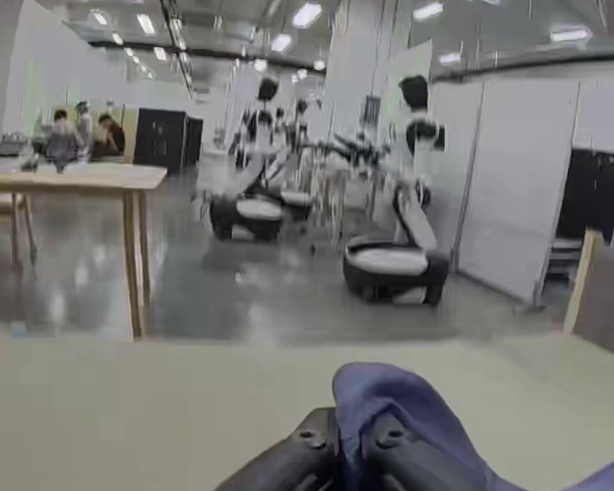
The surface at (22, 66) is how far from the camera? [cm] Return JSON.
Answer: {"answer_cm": 512.0}
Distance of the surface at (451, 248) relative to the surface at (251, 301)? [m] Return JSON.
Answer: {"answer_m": 2.045}
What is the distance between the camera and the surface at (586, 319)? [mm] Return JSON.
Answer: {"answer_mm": 1145}
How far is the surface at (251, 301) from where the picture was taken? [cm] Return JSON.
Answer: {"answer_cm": 245.6}
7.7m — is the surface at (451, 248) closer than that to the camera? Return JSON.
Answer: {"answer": true}
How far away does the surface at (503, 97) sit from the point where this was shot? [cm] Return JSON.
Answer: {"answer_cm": 294.2}
